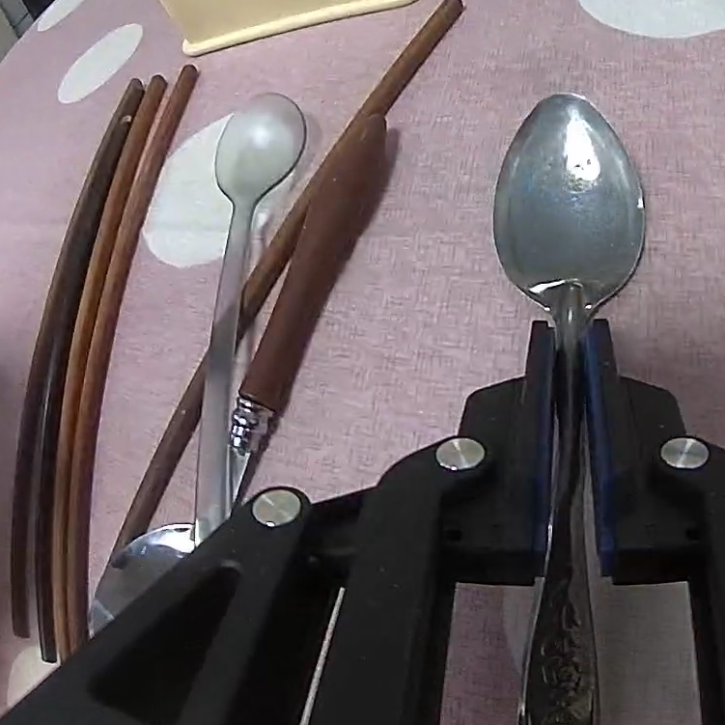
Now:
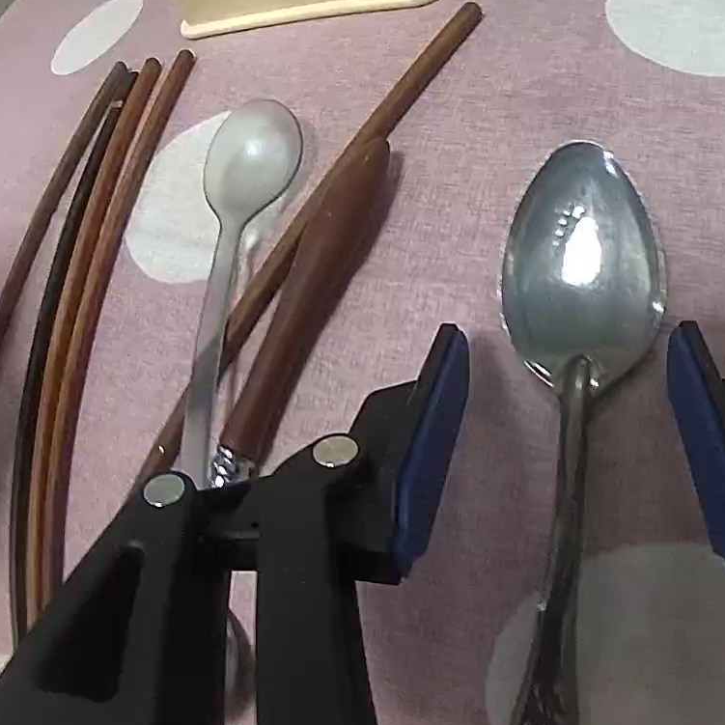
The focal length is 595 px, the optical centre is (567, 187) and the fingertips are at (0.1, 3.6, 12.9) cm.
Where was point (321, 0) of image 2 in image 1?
[314, 8]
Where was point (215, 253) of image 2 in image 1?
[230, 232]
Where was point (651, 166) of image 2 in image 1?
[625, 117]
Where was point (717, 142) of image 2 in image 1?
[685, 92]
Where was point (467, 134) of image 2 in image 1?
[457, 107]
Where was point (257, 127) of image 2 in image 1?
[263, 120]
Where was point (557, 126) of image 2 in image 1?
[538, 92]
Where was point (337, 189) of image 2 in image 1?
[339, 163]
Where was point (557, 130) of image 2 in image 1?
[538, 95]
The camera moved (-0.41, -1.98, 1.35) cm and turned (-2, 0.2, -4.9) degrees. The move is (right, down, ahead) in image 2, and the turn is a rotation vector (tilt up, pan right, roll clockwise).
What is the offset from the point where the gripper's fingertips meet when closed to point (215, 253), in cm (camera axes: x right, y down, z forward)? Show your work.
In image 1: (230, 232)
Lens distortion: too large to triangulate
Estimated depth ≈ 15.1 cm
Right of the camera ≈ -10.3 cm
Down from the camera ≈ 1.9 cm
Offset = (right, down, depth) − fingertips = (-10.3, 1.9, 15.1) − (0.1, 3.6, 12.9) = (-10.4, -1.7, 2.2) cm
Between the fingers? no
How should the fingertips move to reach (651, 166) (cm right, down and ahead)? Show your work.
In image 1: (625, 117)
Lens distortion: small
Without the rotation = (625, 117) rotated by (2, -0.2, 4.9) degrees = (630, 101)
Disparity in y = 101 − 166 = -65 px
Pixels from centre = 101 − 187 = -86 px
Depth = (focal length × move down − pixels from centre × move ahead) ÷ disparity = (595 × (-1.98) − (-86) × 1.35) ÷ (-65) = (-1178.1 − (-116.1)) ÷ (-65) = -1062 ÷ (-65) = 16.3 cm
Right of the camera = (x − centre x) × depth ÷ focal length = (651 − 567) × 16.3 ÷ 595 = 2.3 cm
Down from the camera = (y − centre y) × depth ÷ focal length = (166 − 187) × 16.3 ÷ 595 = -0.6 cm
Offset = (right, down, depth) − fingertips = (2.3, -0.6, 16.3) − (0.1, 3.6, 12.9) = (2.2, -4.2, 3.4) cm
Between the fingers? no
